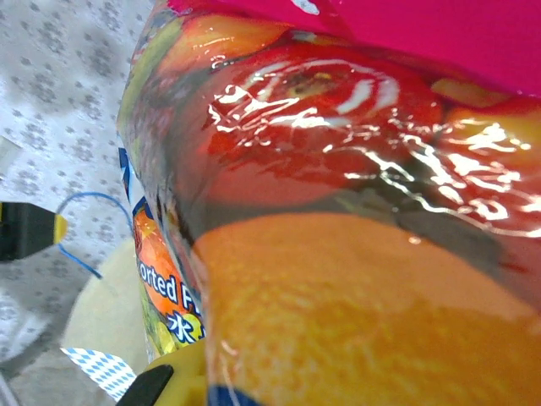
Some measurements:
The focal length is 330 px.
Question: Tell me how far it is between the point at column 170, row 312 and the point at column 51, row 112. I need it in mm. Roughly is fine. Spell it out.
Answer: Six hundred thirty-two millimetres

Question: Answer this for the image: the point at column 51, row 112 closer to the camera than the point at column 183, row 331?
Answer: Nope

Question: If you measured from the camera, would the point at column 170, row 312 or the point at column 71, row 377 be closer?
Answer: The point at column 170, row 312

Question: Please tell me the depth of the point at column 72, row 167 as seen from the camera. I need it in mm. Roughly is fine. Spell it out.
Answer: Six hundred fifty-five millimetres

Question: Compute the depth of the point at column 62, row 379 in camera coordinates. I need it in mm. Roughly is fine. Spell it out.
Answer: Six hundred twenty millimetres

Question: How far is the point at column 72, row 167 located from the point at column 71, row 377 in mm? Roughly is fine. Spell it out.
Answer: Four hundred four millimetres

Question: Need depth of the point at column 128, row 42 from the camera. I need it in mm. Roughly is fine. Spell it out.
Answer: Six hundred sixty millimetres

